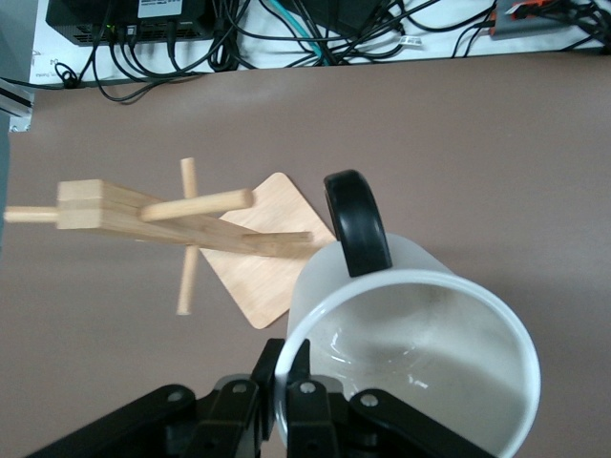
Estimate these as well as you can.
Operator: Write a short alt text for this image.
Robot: A robot gripper holds a mug near a wooden peg stand on a brown surface, with tangled cables in the background.
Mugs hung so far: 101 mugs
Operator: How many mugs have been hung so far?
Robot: So far, 101 mugs have been hung.
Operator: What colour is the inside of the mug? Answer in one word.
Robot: White
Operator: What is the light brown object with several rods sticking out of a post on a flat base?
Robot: It is a wooden stand with pegs, like a mug tree.
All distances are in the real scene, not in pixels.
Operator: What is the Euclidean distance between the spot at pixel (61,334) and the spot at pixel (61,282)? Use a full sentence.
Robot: In the real scene, the spot at pixel (61,334) and the spot at pixel (61,282) are separated by 7.7 cm, point to point.
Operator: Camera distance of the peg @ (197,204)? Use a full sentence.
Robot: The camera is separated from the peg @ (197,204) by 19.0 cm.
